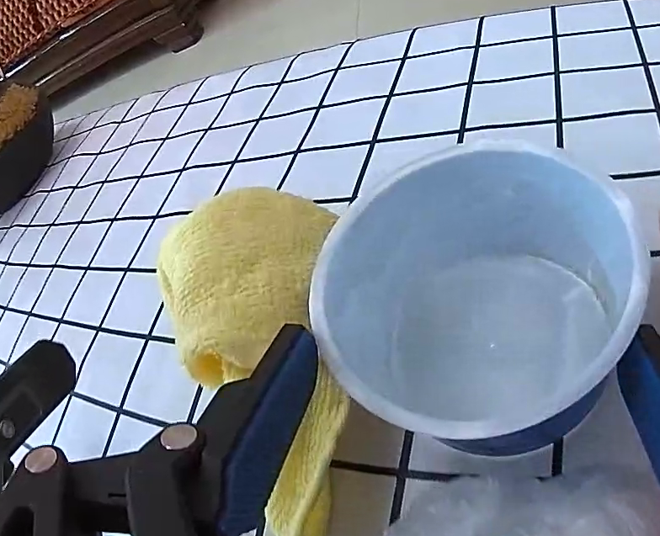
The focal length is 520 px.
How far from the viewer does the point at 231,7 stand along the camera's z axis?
1.981m

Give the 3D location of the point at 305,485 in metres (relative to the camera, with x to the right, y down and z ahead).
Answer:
(-0.010, 0.060, 0.135)

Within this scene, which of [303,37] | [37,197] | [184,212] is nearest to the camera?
[184,212]

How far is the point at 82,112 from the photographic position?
6.386ft

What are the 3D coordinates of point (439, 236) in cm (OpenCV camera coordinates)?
(3.1, -0.9, 14.4)

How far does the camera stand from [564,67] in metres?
0.222

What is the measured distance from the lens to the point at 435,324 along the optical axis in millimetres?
143

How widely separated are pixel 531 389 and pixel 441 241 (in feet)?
0.160

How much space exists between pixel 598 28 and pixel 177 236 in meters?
0.236

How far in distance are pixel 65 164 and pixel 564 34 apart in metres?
0.422

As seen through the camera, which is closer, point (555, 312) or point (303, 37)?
point (555, 312)

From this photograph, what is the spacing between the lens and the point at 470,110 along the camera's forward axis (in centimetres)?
23.3

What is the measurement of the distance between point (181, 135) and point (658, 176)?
0.306 m

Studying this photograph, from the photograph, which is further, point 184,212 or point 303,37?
point 303,37

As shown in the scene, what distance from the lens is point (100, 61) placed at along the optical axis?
6.281 feet

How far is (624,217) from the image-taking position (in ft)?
0.328

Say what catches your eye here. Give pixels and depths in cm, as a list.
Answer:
- worktop [544,55]: 23.5 cm
- bin [485,291]: 14.2 cm

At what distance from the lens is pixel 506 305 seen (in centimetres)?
13.8
